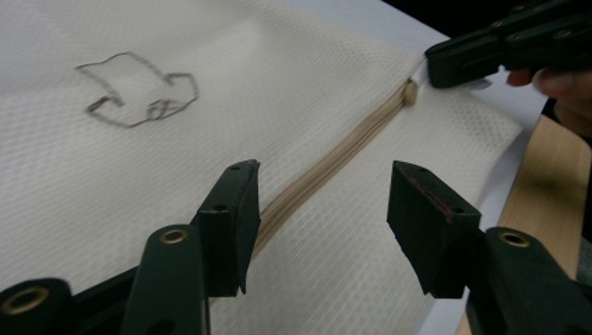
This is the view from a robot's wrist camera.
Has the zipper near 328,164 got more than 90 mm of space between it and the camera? yep
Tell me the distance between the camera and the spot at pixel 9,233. 117 mm
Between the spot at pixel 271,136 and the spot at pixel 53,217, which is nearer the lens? the spot at pixel 53,217
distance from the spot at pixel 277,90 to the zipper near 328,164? 73 mm
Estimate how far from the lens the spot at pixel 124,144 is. 156 mm
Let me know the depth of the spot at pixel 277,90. 214 mm
